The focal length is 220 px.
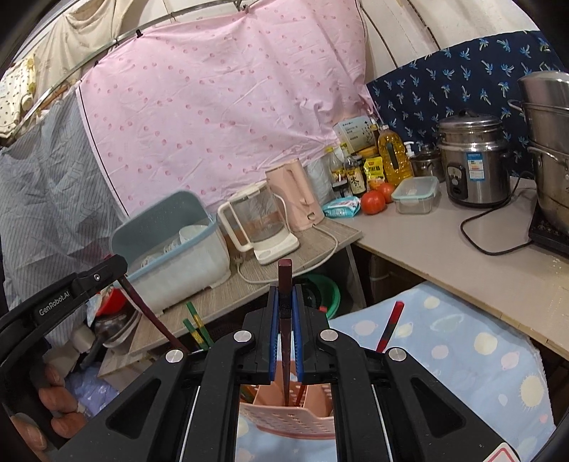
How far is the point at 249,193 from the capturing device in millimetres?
627

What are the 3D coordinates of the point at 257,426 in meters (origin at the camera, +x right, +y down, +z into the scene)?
(-0.047, 0.312, 0.266)

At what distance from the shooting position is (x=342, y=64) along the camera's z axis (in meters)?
0.793

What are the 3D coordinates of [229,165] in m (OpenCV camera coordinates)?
(-0.226, -0.294, 0.821)

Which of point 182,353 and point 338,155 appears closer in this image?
point 182,353

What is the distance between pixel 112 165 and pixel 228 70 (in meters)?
0.618

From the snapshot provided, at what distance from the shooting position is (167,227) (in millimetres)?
760

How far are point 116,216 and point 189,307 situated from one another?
74.3 centimetres

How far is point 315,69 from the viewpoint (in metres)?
0.799

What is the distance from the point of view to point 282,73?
792 mm

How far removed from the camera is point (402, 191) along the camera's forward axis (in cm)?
64.1

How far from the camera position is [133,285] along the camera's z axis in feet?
1.790

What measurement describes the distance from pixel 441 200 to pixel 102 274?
0.845 meters

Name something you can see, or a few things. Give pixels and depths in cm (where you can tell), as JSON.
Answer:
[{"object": "light blue patterned cloth", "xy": [461, 354]}, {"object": "red chopstick", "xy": [388, 327], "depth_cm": 17.5}]

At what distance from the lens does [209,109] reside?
2.379 ft

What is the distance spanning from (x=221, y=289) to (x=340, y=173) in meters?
0.708

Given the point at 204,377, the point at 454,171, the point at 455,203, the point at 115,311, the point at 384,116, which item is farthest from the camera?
the point at 384,116

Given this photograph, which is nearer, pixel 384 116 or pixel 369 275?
pixel 369 275
